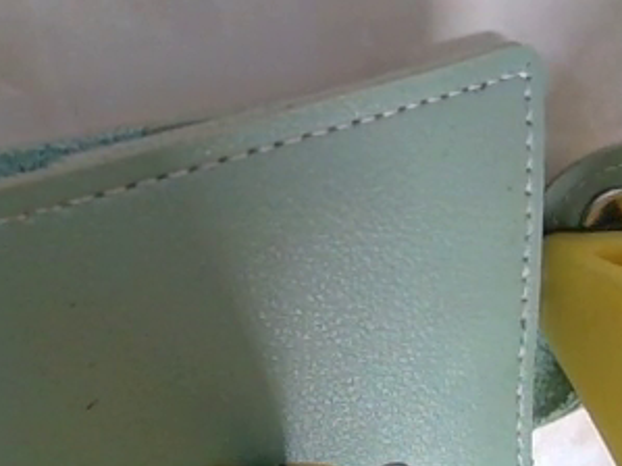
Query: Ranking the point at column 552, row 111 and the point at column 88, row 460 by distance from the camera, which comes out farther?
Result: the point at column 552, row 111
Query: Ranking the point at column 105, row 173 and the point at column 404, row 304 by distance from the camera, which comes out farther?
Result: the point at column 404, row 304
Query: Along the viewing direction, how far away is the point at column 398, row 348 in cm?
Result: 9.7 cm
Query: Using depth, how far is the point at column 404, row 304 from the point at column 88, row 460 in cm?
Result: 3.9 cm
